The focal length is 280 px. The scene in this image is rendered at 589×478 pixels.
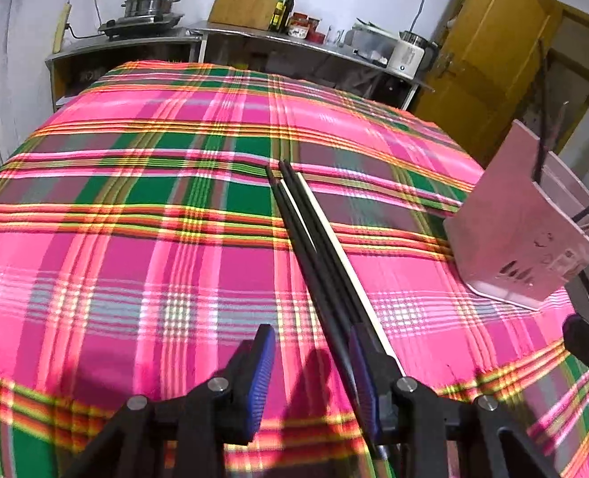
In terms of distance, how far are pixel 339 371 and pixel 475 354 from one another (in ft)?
0.363

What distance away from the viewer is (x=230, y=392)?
0.073 meters

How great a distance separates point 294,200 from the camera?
217 mm

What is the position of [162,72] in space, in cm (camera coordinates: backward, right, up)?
(-39.0, -24.0, 30.4)

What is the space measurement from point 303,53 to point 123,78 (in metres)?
1.195

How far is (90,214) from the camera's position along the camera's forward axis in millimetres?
158

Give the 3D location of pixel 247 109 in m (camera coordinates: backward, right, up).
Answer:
(-0.312, -0.060, 0.161)

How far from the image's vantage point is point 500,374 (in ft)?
0.490

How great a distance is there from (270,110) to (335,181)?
0.485 ft

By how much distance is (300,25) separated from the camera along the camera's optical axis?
3.720 ft

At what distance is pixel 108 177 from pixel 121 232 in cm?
6.7

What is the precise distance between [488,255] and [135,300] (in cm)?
26.0

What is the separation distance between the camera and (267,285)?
0.526ft

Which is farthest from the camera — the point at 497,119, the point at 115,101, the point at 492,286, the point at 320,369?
the point at 497,119

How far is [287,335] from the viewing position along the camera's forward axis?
142mm

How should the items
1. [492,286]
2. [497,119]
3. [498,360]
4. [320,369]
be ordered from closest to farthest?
[320,369], [498,360], [492,286], [497,119]

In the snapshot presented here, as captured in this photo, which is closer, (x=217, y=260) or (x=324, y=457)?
(x=324, y=457)

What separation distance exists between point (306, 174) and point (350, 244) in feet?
0.274

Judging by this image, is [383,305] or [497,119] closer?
[383,305]

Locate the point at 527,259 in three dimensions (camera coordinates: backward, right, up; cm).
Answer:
(-17.3, 19.9, -1.3)

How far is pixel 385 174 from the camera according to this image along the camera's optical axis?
28.8 cm

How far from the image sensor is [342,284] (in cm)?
17.1

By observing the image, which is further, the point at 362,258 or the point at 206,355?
the point at 362,258
